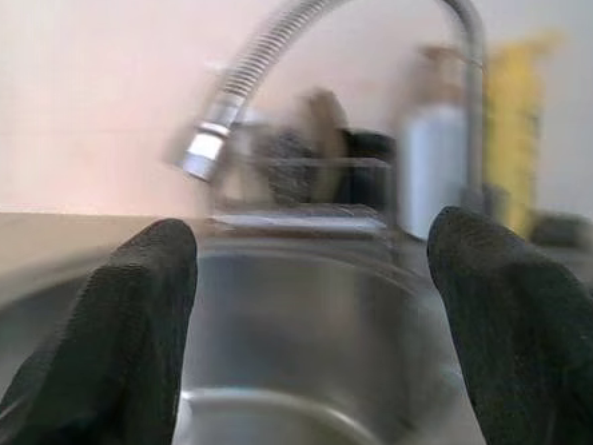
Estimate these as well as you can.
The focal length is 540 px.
[INFO] the point at (485, 405) distance from viewpoint (cm): 7.9
[INFO] camera proximity the point at (379, 210) vs the point at (20, 317): point at (20, 317)
[INFO] the point at (417, 308) distance to camera (cm): 44.2
[INFO] lens-to-point at (405, 253) distance (cm): 53.2
[INFO] point-to-point distance the point at (485, 405)–the point at (64, 257) (cm): 54.4
[INFO] the point at (309, 183) distance from viewpoint (cm): 57.6
